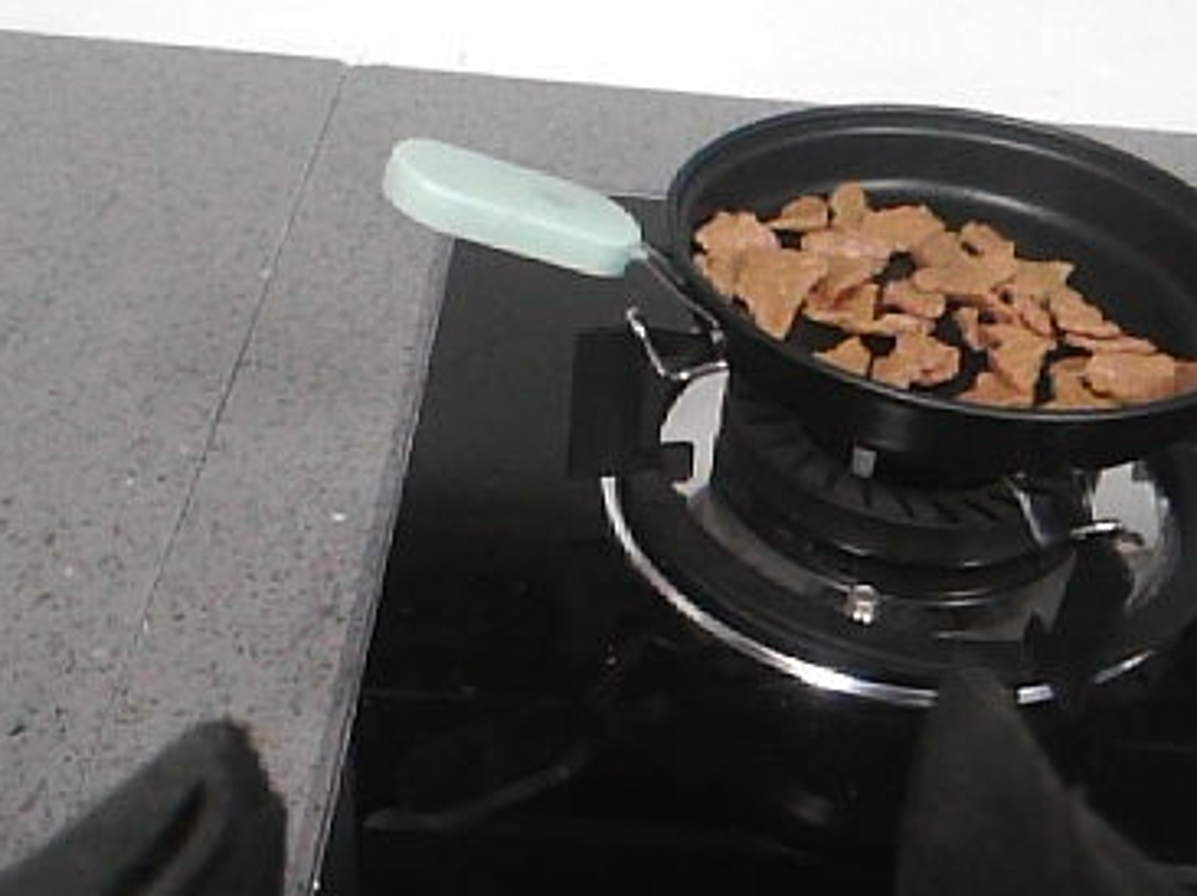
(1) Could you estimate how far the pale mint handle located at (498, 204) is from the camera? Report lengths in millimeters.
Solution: Roughly 371 millimeters.
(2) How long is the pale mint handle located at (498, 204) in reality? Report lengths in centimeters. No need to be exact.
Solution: close to 6 centimeters
